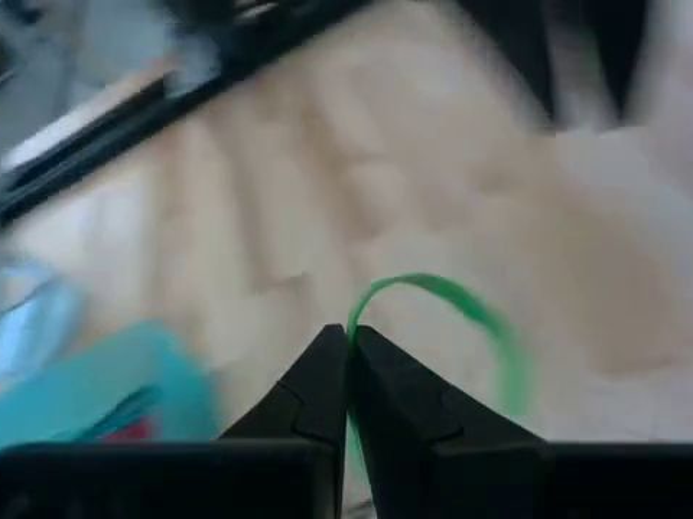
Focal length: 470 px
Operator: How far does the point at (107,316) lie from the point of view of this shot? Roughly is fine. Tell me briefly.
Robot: About 15 inches from the camera.
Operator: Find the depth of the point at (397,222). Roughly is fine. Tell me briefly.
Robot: 13 inches.
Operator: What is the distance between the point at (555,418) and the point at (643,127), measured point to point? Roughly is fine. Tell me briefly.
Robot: ~7 inches
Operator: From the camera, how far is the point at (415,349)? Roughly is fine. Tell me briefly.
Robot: Roughly 11 inches from the viewpoint.
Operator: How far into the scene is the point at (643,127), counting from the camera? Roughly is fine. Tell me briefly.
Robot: The depth is 12 inches.
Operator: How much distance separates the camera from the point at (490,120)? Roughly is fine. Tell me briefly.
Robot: Roughly 14 inches.
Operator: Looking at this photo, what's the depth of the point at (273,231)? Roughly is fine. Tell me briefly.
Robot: 15 inches.
